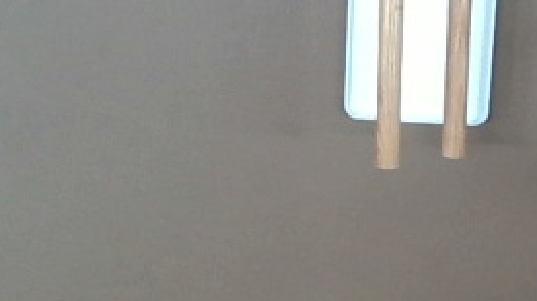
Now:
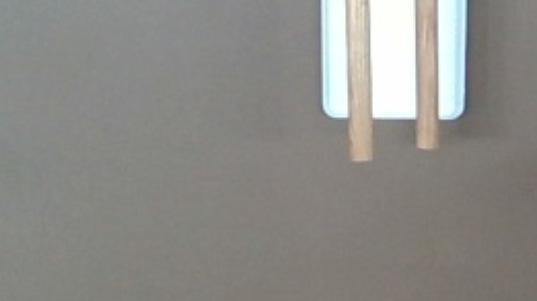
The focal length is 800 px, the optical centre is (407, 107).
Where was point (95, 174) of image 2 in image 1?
[108, 165]
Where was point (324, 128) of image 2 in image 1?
[344, 128]
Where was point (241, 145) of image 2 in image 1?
[259, 142]
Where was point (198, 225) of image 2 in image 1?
[211, 221]
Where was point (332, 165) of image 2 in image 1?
[350, 166]
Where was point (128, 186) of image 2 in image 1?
[141, 179]
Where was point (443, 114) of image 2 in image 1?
[469, 120]
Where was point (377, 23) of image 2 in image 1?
[405, 26]
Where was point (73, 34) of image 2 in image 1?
[91, 21]
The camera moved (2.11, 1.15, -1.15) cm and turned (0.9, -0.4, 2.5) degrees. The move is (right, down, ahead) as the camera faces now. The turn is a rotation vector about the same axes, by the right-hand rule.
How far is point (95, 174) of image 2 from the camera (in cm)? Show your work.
Same point in image 1: (108, 165)
Lens distortion: small
Corrected for the turn = (108, 165) rotated by (-0.9, 0.4, -2.5) degrees = (117, 190)
Parallax in x = 117 - 95 = 22 px
Pixels from centre = 117 - 407 = -290 px
Depth = (focal length · move right - pixels from centre · move ahead) / parallax = (800 · 2.11 - (-290) · (-1.15)) / 22 = (1688 - 333.5) / 22 = 1354.5 / 22 = 61.6 cm
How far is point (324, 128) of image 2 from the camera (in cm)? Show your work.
Same point in image 1: (344, 128)
Lens distortion: small
Corrected for the turn = (344, 128) rotated by (-0.9, 0.4, -2.5) degrees = (351, 143)
Parallax in x = 351 - 324 = 27 px
Pixels from centre = 351 - 407 = -56 px
Depth = (focal length · move right - pixels from centre · move ahead) / parallax = (800 · 2.11 - (-56) · (-1.15)) / 27 = (1688 - 64.4) / 27 = 1623.6 / 27 = 60.1 cm
